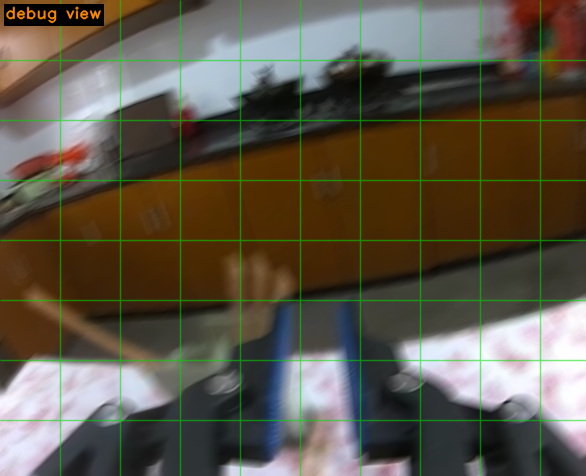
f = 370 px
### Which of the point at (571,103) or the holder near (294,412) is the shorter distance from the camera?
holder near (294,412)

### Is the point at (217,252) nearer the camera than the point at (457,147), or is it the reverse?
point at (457,147)

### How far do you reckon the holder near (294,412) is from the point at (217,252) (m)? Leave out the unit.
1.3

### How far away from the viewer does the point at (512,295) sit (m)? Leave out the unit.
1.3

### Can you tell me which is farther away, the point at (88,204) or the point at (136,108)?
point at (136,108)

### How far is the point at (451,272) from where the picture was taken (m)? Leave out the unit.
1.5

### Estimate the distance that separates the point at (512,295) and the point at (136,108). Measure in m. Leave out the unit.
2.1

